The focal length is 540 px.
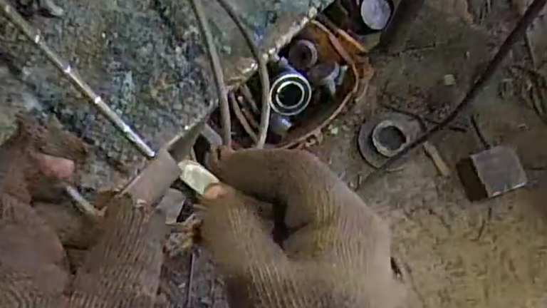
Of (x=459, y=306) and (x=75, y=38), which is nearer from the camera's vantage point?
(x=75, y=38)

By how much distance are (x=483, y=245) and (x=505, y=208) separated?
9.8 centimetres

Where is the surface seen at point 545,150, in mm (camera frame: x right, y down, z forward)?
(631, -7, 1245)

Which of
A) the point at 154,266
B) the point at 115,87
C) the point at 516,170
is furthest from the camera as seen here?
the point at 516,170

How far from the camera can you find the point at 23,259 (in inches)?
8.21

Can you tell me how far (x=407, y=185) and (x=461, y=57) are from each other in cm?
35.0

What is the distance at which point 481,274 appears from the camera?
1191mm

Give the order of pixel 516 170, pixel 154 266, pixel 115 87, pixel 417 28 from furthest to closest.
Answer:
pixel 417 28 → pixel 516 170 → pixel 115 87 → pixel 154 266

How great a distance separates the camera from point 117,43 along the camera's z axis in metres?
0.36

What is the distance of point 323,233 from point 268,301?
0.04 m

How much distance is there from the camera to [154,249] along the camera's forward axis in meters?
0.24

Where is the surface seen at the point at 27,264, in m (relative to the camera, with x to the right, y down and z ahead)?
(-0.096, 0.043, 0.209)

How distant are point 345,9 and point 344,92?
210 millimetres

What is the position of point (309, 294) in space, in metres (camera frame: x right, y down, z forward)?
(0.015, 0.059, 0.228)

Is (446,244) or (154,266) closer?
(154,266)

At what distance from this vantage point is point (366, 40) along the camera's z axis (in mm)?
1308

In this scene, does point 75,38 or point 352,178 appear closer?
point 75,38

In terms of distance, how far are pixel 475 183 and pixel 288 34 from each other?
0.95m

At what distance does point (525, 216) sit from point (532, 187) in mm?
68

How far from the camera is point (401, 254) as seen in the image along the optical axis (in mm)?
1184

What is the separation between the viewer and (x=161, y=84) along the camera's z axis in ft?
1.15

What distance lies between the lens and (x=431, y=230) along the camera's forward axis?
3.989 ft

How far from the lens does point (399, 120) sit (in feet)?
4.06
